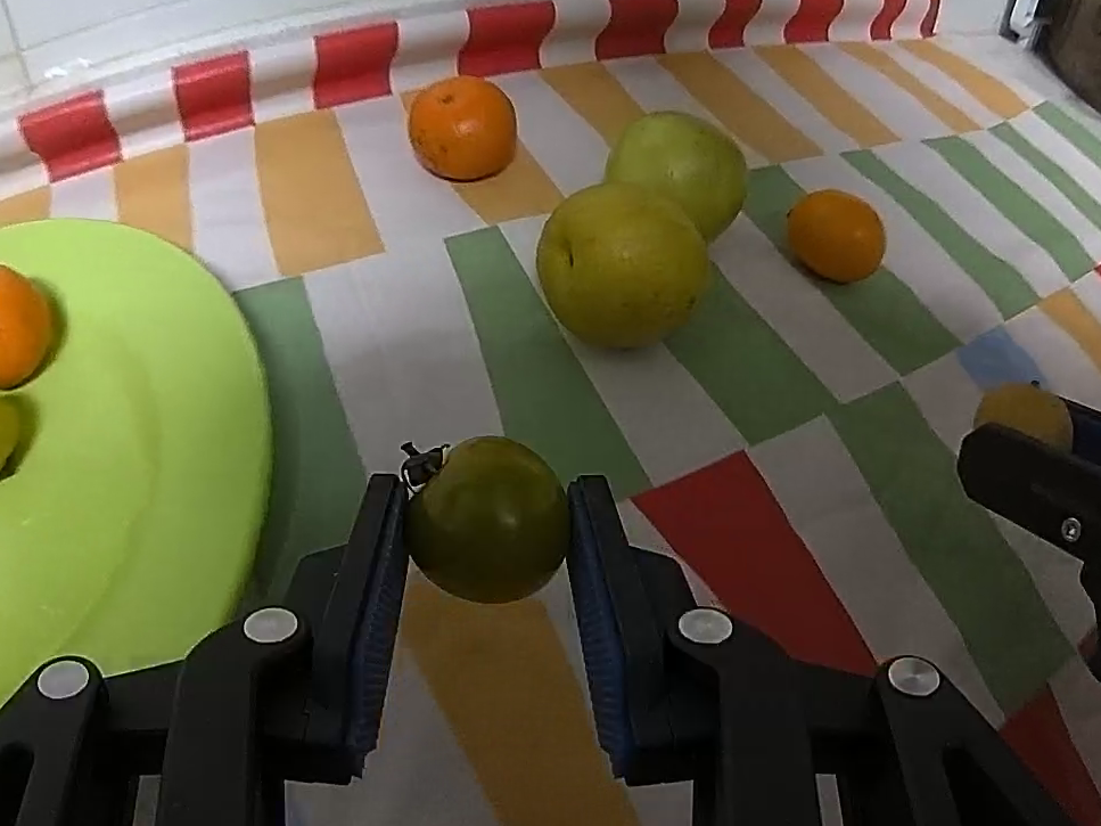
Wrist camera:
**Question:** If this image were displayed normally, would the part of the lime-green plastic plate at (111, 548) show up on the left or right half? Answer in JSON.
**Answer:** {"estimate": "left"}

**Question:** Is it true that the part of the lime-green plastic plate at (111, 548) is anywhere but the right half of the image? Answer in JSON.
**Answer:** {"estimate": "yes"}

